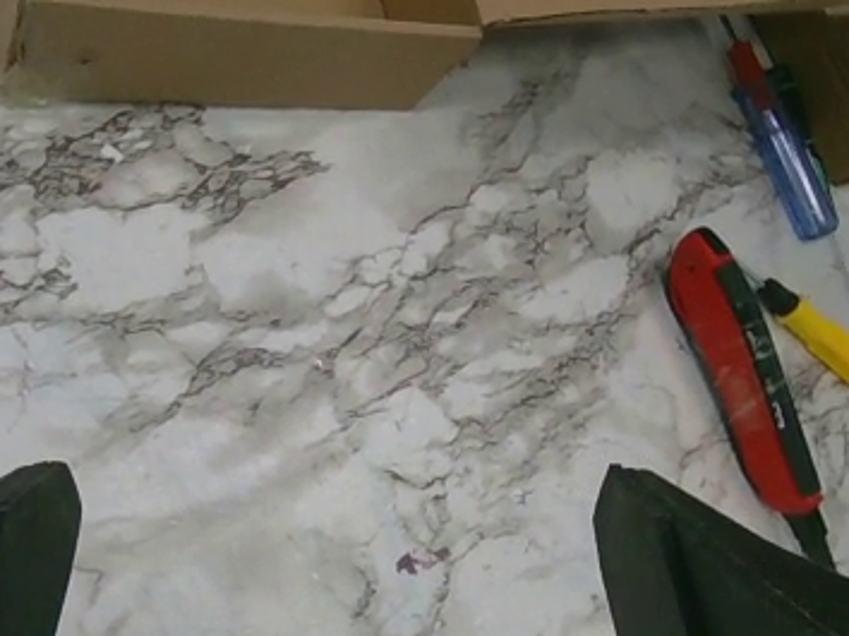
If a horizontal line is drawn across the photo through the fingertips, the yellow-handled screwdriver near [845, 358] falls above it.
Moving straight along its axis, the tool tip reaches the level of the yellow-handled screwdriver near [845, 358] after 25.0 cm.
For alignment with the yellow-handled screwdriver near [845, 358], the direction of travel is right.
